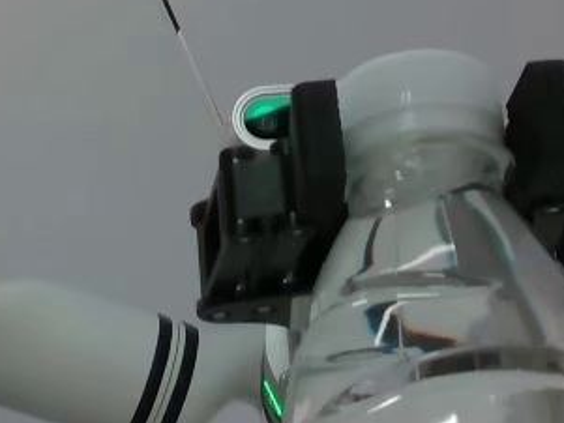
the depth at the spot at (x=448, y=27) (m)? Answer in a sentence.
It's 0.861 meters away.

Tell me the distance between the spot at (x=148, y=29) and the spot at (x=175, y=199). Give it in m. Tell me briefly.
0.129 meters or so.

Estimate the real-world distance between the spot at (x=287, y=14) and the spot at (x=201, y=171). Give it in m. Tell me briefly.
About 0.134 meters.

Guess how far the spot at (x=147, y=133) is from the lens. Give it in m. Answer in a sentence.
The spot at (x=147, y=133) sits about 0.840 meters away.

What distance separates the spot at (x=175, y=199) from the camera (m)? Tell me briefly.
0.845 meters, roughly.

How far is the spot at (x=115, y=14) away from the spot at (x=448, y=27) (m)? Tell me briefly.
Somewhere around 0.250 meters.

